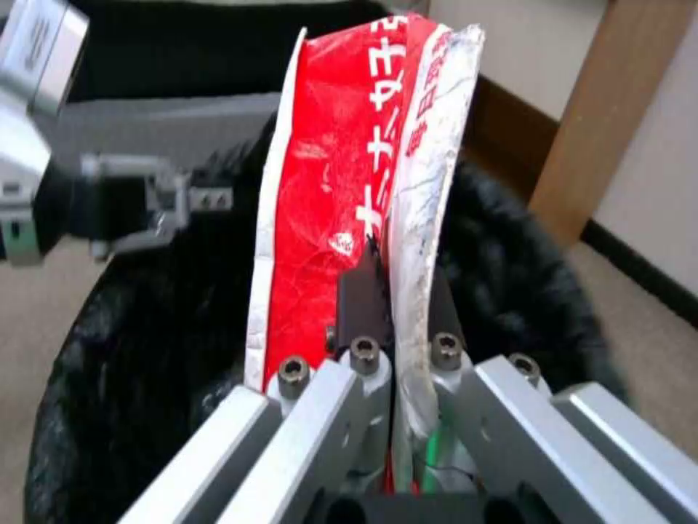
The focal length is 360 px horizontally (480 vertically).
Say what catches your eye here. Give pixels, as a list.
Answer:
- wrapper (327,181)

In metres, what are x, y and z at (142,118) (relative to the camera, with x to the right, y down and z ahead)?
(-0.380, -0.196, 0.648)

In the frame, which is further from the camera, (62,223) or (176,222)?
(176,222)

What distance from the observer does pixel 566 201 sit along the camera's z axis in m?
0.771

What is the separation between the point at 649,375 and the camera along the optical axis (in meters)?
0.673

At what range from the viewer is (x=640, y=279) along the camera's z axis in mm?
837

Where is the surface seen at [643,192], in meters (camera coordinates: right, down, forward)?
(0.679, -0.119, 0.812)

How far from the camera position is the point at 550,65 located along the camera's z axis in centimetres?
62.4

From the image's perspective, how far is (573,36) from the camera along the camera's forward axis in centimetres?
58.4

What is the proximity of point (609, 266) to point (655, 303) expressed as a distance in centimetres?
10.9

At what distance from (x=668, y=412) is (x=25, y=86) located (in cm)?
89.5

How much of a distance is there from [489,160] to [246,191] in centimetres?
88.4

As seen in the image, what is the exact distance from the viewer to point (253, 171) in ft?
0.842

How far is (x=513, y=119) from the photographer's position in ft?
3.353

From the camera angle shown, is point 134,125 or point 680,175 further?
point 680,175

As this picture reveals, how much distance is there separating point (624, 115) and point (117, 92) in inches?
39.29

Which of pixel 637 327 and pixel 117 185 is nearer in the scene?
pixel 117 185

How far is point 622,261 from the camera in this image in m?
0.864
